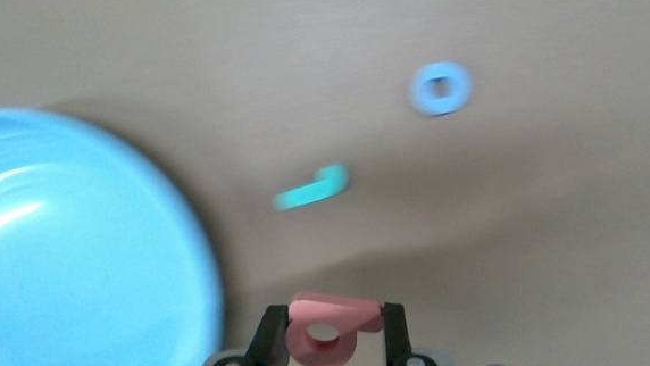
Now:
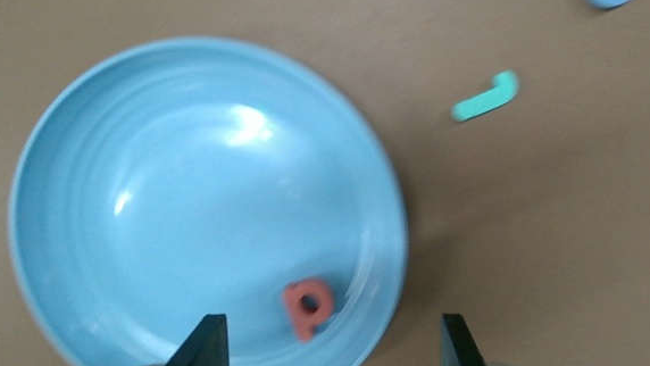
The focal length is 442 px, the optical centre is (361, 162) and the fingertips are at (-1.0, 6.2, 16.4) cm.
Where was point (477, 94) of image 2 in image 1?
[302, 186]
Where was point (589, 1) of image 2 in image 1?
[416, 108]
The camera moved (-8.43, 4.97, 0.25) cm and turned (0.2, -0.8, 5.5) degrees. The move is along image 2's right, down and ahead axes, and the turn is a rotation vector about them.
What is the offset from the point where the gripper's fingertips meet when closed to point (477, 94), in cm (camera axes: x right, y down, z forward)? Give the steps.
Same point in image 1: (302, 186)
Lens distortion: small
With the camera's turn undone = (302, 186) rotated by (-0.2, 0.8, -5.5) degrees = (311, 193)
Disparity in x = 311 - 477 = -166 px
Pixels from centre = 311 - 361 = -50 px
Depth = (focal length · move right - pixels from centre · move ahead) / disparity = (442 · (-8.43) - (-50) · 0.25) / (-166) = (-3726.06 - (-12.5)) / (-166) = -3713.56 / (-166) = 22.4 cm
Right of the camera = (x - centre x) · depth / focal length = (477 - 361) · 22.4 / 442 = 5.9 cm
Down from the camera = (y - centre y) · depth / focal length = (94 - 162) · 22.4 / 442 = -3.4 cm
From the fingertips = (right, down, depth) - fingertips = (5.9, -3.4, 22.4) - (-1.0, 6.2, 16.4) = (6.9, -9.6, 6.0) cm
Would closing now pinch that exact spot? no
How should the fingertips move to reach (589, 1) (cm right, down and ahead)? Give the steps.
Same point in image 1: (416, 108)
Lens distortion: small
With the camera's turn undone = (416, 108) rotated by (-0.2, 0.8, -5.5) degrees = (417, 104)
Disparity in x = 417 - 589 = -172 px
Pixels from centre = 417 - 361 = 56 px
Depth = (focal length · move right - pixels from centre · move ahead) / disparity = (442 · (-8.43) - 56 · 0.25) / (-172) = (-3726.06 - 14) / (-172) = -3740.06 / (-172) = 21.7 cm
Right of the camera = (x - centre x) · depth / focal length = (589 - 361) · 21.7 / 442 = 11.2 cm
Down from the camera = (y - centre y) · depth / focal length = (1 - 162) · 21.7 / 442 = -7.9 cm
From the fingertips = (right, down, depth) - fingertips = (11.2, -7.9, 21.7) - (-1.0, 6.2, 16.4) = (12.2, -14.1, 5.3) cm
Would closing now pinch that exact spot? no
